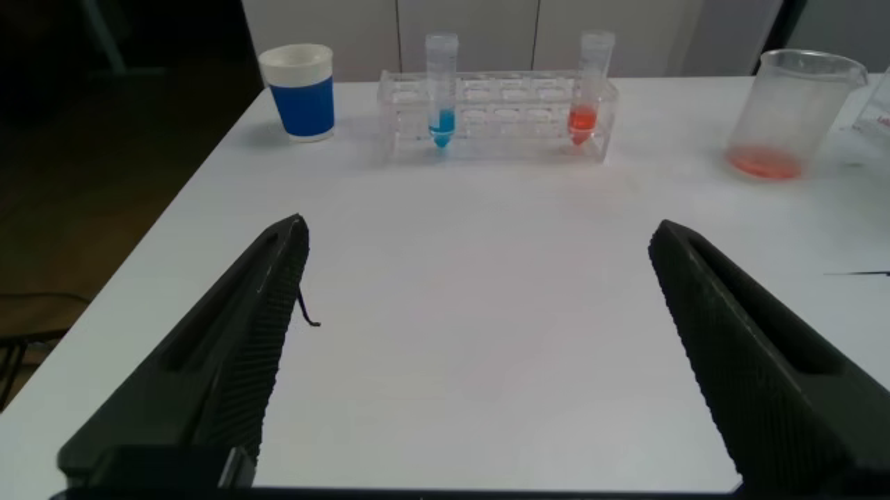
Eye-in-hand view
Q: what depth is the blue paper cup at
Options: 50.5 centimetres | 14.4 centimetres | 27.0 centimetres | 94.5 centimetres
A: 50.5 centimetres
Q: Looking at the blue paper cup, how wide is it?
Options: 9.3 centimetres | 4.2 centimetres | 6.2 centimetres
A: 6.2 centimetres
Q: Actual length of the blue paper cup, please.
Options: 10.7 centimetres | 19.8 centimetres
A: 10.7 centimetres
